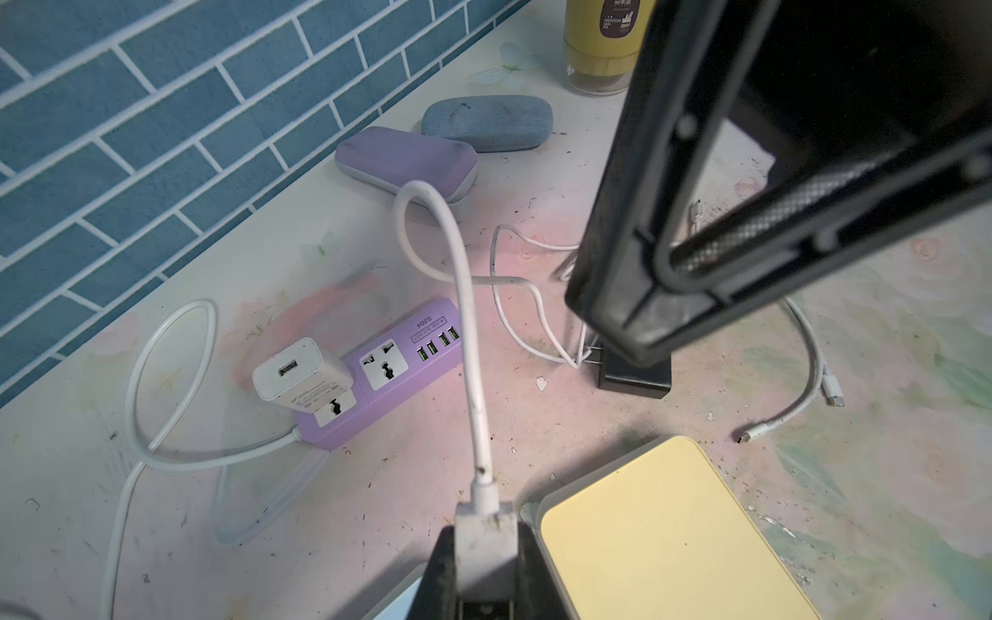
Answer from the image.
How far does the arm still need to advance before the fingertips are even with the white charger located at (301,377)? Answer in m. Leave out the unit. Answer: 0.133
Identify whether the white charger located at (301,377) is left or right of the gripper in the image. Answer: left
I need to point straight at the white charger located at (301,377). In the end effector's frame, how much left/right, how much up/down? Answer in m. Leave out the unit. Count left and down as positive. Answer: [0.123, 0.043]
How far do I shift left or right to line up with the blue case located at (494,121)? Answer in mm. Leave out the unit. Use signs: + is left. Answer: -11
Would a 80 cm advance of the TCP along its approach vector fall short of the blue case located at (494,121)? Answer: No.
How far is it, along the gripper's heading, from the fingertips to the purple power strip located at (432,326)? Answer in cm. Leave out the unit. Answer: 21.0
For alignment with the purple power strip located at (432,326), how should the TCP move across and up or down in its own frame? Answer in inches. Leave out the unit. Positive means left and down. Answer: [1.8, 1.8]
